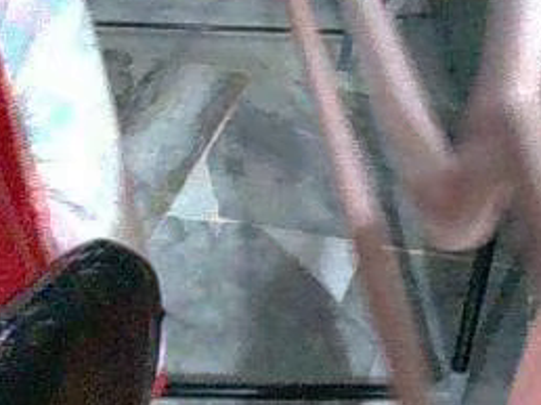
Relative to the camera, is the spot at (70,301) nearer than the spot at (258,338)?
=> yes
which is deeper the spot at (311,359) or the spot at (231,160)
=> the spot at (231,160)
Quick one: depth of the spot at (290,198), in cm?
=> 106.3 cm
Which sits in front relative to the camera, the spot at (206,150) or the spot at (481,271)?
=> the spot at (481,271)
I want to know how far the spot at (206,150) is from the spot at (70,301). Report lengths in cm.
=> 101.7 cm
